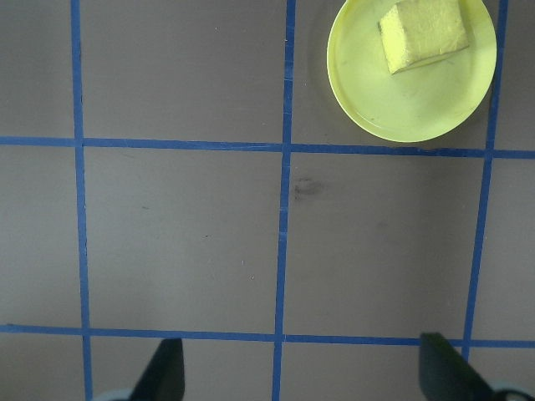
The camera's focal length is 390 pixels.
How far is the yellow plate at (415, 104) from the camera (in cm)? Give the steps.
Physical span ≈ 18.1 cm
Edge pixels: (328, 71), (493, 71)
Apparent span = 493 − 328 = 165 px
Distance = focal length × physical span / apparent span = 390 × 18.1 / 165 = 42.8 cm
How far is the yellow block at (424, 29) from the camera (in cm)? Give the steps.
Physical span ≈ 7.8 cm
Edge pixels: (382, 40), (461, 20)
Apparent span = √((461 − 382)² + (40 − 20)²) = 81 px
Distance = focal length × physical span / apparent span = 390 × 7.8 / 81 = 37.6 cm
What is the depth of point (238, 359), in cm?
49.4
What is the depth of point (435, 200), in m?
0.460
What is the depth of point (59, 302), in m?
0.483
